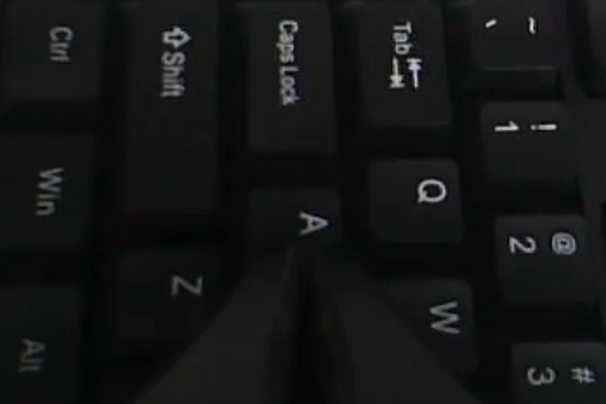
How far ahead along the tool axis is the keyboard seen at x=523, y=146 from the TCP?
2.5 centimeters

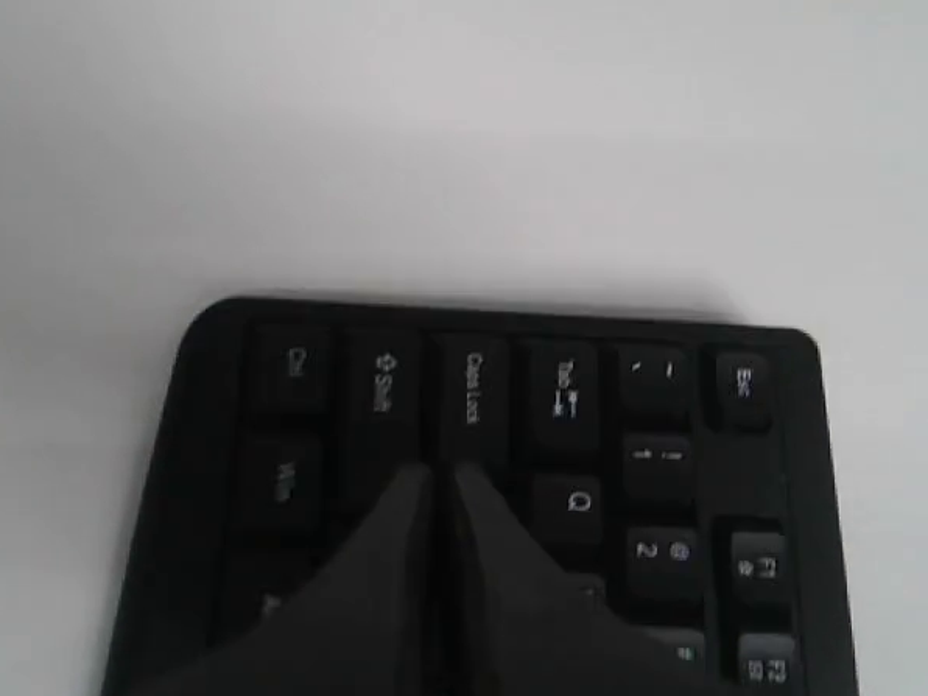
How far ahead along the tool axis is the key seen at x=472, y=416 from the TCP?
4.1 centimeters

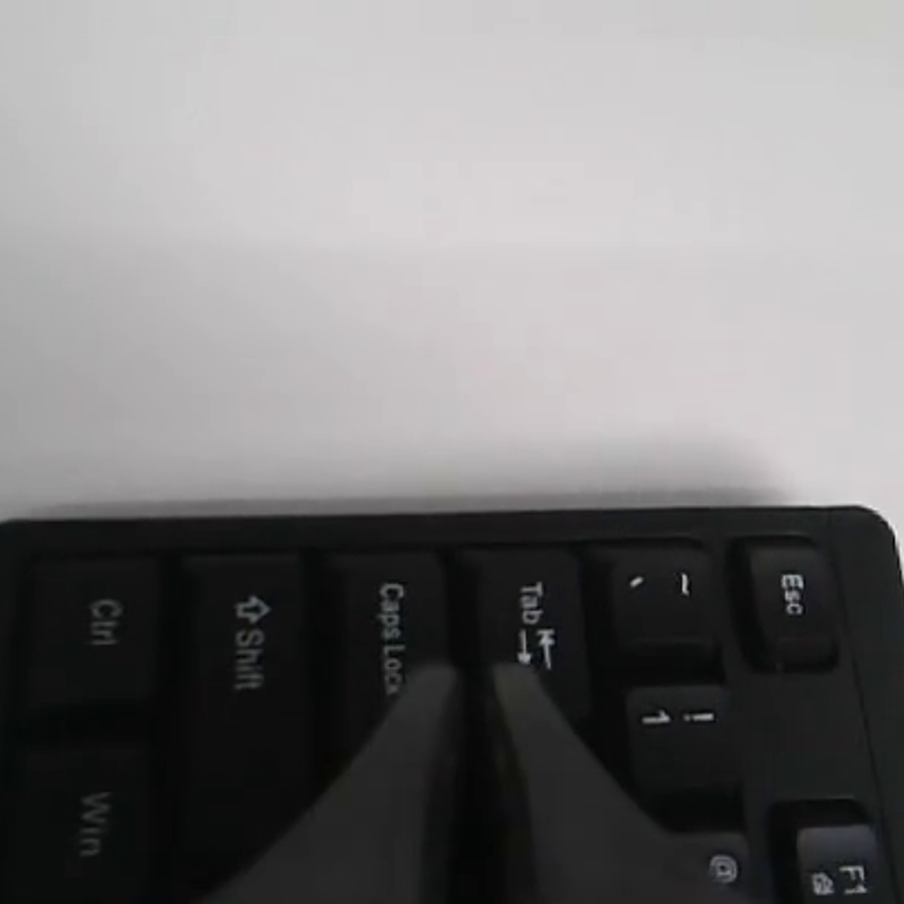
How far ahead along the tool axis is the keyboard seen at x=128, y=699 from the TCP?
2.2 centimeters

